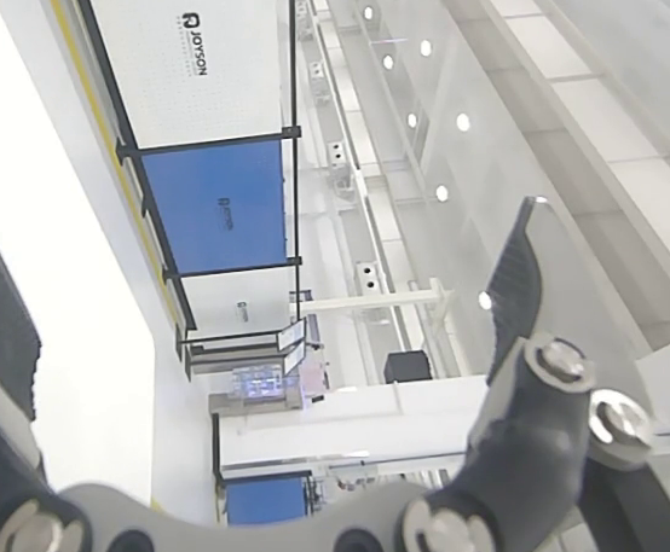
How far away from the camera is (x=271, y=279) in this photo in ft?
12.494

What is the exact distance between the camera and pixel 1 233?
44.2cm

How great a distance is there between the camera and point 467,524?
0.235ft

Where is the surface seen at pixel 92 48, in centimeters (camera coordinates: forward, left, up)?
(225.4, 107.8, 100.4)

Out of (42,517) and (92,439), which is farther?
(92,439)

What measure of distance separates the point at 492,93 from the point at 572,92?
877 millimetres

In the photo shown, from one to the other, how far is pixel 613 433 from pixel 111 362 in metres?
0.785

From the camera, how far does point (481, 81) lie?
465.5 centimetres

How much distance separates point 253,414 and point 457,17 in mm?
3668

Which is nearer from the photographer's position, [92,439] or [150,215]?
[92,439]

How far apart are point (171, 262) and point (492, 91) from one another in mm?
2879

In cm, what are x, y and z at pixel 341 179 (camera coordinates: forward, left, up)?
(557.3, -7.2, 95.1)

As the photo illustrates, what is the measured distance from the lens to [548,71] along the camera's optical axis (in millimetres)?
3825

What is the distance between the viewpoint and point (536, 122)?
13.848 ft

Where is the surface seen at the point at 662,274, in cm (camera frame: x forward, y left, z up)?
(348.6, -180.1, 3.6)

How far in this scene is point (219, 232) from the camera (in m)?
3.253

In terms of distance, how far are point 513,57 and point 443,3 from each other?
964 millimetres

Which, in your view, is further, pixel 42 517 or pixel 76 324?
pixel 76 324

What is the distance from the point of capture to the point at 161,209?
119.36 inches

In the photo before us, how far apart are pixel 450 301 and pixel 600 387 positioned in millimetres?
4967

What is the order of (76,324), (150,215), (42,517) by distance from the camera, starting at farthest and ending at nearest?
1. (150,215)
2. (76,324)
3. (42,517)

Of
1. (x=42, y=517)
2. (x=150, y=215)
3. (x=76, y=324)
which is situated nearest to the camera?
(x=42, y=517)

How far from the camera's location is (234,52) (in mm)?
2321
